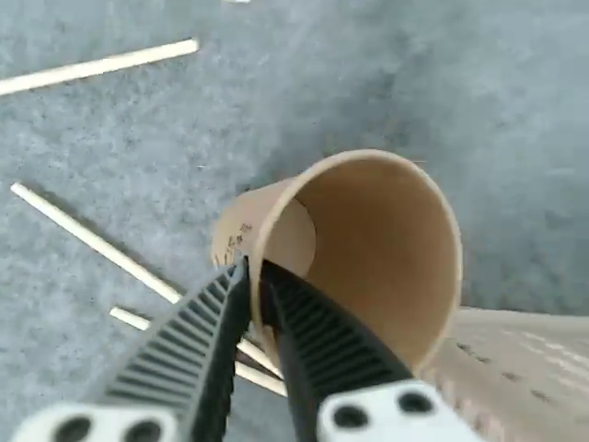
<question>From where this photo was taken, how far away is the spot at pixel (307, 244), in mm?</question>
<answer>205 mm from the camera.</answer>
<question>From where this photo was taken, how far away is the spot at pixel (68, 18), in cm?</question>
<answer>I'd say 17.4 cm.</answer>
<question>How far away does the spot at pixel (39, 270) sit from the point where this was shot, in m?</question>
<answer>0.189 m.</answer>
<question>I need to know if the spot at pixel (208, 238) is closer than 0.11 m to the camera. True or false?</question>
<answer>false</answer>
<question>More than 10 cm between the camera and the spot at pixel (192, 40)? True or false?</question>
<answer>true</answer>
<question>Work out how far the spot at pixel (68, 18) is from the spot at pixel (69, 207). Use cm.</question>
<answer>7.9 cm or so.</answer>
